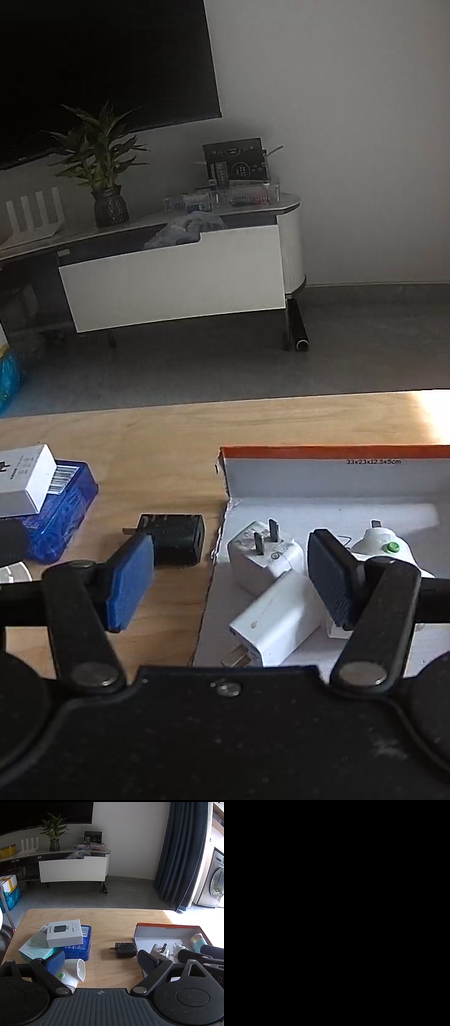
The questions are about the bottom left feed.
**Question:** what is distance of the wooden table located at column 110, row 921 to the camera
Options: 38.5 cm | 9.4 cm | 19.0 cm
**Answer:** 38.5 cm

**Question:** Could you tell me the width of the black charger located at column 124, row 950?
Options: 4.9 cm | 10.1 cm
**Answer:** 4.9 cm

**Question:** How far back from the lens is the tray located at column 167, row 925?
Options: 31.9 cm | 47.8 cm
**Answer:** 31.9 cm

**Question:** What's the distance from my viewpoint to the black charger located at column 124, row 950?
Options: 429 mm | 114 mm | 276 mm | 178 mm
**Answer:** 276 mm

